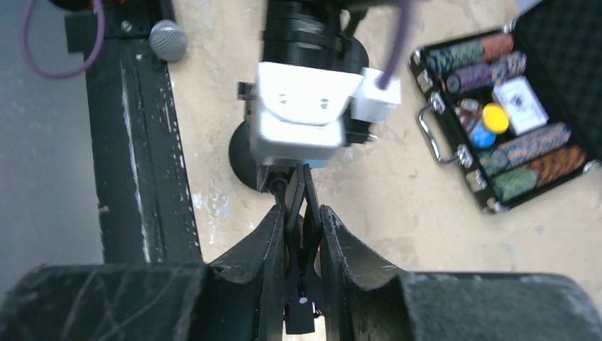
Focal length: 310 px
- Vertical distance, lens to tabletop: 0.432 m
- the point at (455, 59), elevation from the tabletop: 0.044 m
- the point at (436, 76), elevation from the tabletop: 0.040 m
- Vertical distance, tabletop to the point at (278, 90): 0.304 m
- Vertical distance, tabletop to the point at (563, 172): 0.041 m
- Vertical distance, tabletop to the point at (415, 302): 0.396 m
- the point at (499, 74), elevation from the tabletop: 0.041 m
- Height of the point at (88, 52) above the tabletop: 0.000 m
